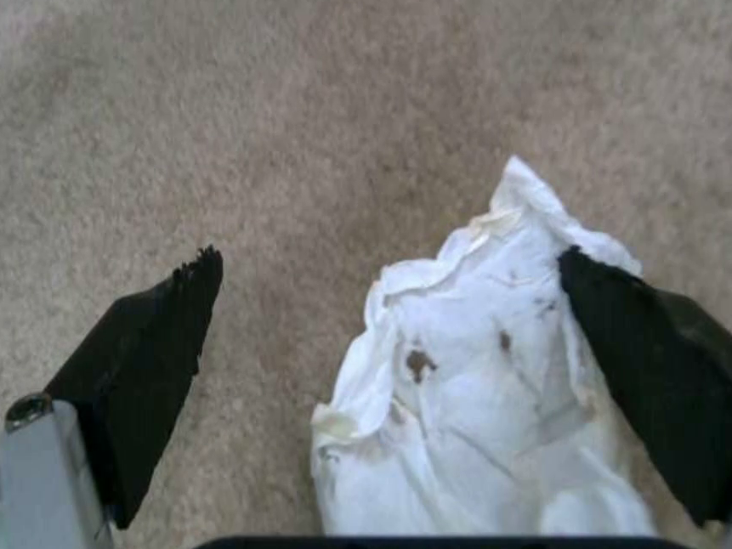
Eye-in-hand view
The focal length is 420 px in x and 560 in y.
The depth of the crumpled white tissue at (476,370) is 4.4 in.
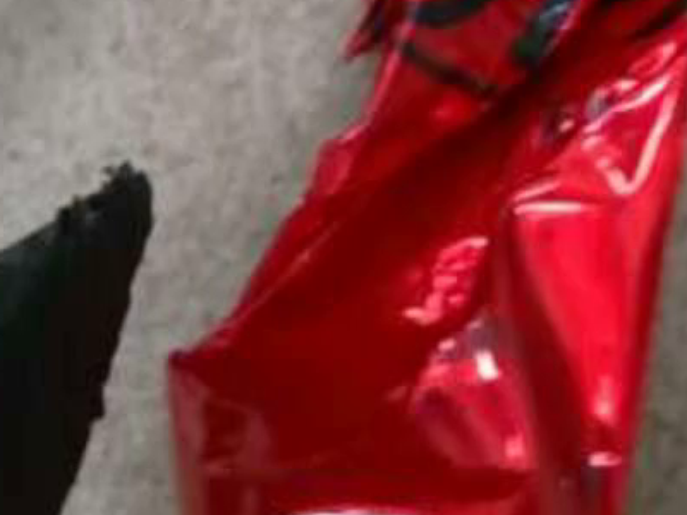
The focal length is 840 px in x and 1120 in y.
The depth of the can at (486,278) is 4.5 in.
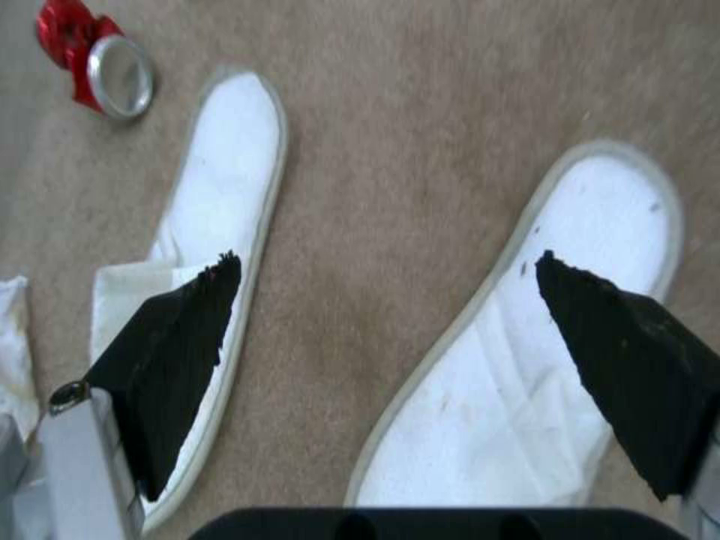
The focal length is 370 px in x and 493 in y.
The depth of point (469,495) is 8.1 in.
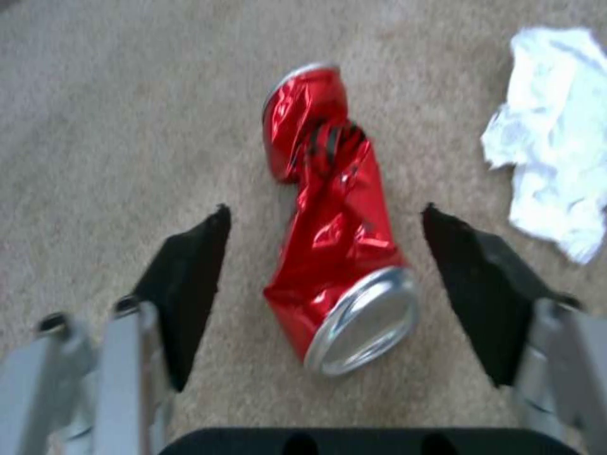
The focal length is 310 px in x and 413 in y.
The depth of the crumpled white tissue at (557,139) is 6.5 in.
